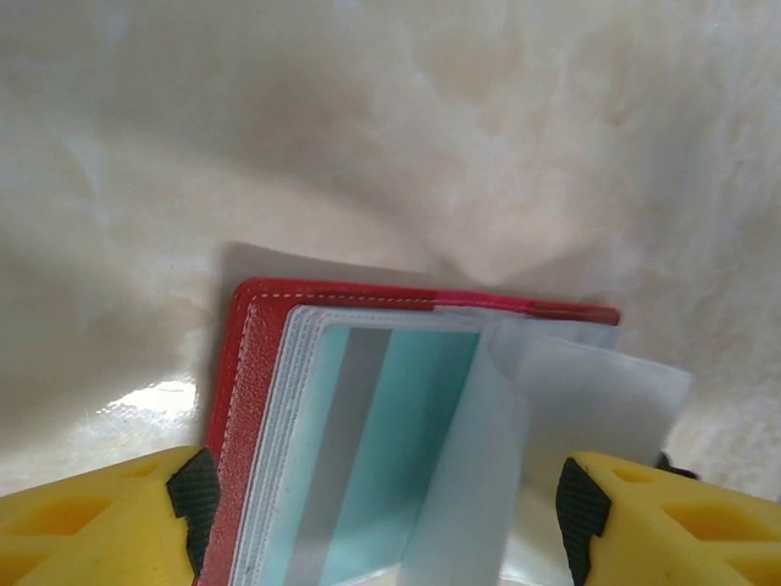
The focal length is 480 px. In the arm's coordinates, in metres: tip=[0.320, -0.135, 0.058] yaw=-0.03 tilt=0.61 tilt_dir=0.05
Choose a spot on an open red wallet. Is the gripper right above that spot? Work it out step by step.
Open red wallet: pixel (245, 354)
Going straight down, the gripper lands at: (313, 395)
Error right in the picture ≈ -0.014 m
Error up in the picture ≈ 0.015 m
Picture right, in the arm's axes = (cos(yaw), sin(yaw)) = (cos(-0.03), sin(-0.03)) = (1.000, -0.030)
Picture up, in the arm's axes = (-sin(yaw), cos(yaw)) = (0.030, 1.000)
Move = error right × picture right + error up × picture up = -0.014 × (1.000, -0.030) + 0.015 × (0.030, 1.000) = (-0.014, 0.015) m
New position = tip + move = (0.320, -0.135) + (-0.014, 0.015) = (0.306, -0.120) m
Length of the move = √((-0.014)² + 0.015²) = 0.021 m
Lined up (within 0.02 m)? 0.021 ≥ 0.02, so no
